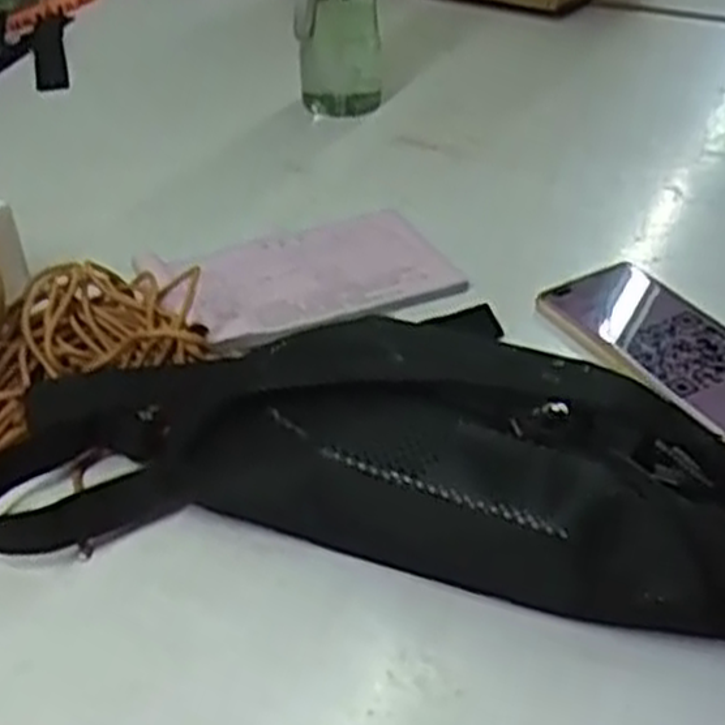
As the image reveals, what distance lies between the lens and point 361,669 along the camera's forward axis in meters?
0.43

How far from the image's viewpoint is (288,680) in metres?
0.42

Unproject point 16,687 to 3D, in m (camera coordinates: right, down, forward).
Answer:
(-0.143, 0.135, 0.421)

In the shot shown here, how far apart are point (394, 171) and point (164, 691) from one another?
51.0 cm

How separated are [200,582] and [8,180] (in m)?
0.49

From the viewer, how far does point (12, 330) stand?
23.58 inches

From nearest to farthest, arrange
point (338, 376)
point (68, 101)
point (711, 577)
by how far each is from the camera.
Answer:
point (711, 577) < point (338, 376) < point (68, 101)

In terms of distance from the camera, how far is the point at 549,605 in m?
0.45

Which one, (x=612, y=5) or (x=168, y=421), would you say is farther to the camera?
(x=612, y=5)

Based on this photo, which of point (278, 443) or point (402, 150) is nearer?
point (278, 443)

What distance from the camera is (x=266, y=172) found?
2.679 ft

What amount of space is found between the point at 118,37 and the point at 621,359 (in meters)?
0.71

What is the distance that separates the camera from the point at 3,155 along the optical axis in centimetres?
86.9

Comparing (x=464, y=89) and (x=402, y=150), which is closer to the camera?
(x=402, y=150)

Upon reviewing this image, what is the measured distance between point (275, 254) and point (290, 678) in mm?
327

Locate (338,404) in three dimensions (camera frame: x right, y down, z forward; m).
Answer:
(-0.011, 0.020, 0.480)

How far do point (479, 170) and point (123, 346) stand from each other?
0.37 metres

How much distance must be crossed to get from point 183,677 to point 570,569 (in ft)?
0.55

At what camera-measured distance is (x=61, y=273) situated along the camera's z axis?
2.013 feet

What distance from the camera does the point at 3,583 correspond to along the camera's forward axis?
1.532 feet

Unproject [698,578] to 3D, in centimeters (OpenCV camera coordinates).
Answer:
(13.3, 8.5, 40.8)

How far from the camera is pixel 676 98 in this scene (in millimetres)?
963

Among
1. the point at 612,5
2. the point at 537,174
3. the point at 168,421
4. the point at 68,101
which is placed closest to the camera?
the point at 168,421
